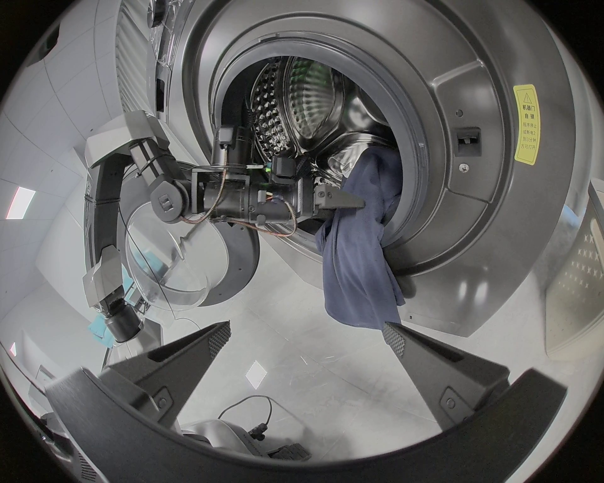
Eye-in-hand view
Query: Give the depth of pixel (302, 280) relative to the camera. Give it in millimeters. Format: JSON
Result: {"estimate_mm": 737}
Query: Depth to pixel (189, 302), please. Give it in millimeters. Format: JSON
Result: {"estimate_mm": 346}
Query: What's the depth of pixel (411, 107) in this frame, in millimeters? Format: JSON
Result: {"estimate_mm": 79}
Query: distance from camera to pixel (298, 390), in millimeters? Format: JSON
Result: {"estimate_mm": 402}
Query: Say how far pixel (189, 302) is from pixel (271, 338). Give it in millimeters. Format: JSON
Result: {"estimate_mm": 381}
